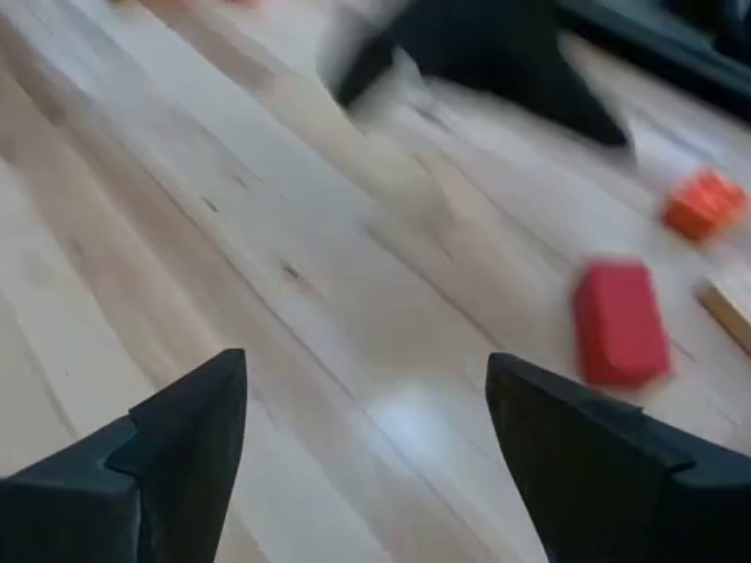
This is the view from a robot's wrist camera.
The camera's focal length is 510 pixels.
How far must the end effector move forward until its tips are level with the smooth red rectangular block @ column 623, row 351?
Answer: 11.5 cm
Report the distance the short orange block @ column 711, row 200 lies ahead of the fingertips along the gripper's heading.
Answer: 19.0 cm
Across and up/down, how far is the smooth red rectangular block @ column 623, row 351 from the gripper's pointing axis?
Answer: 12.8 cm right and 5.8 cm down
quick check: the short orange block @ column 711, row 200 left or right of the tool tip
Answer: right
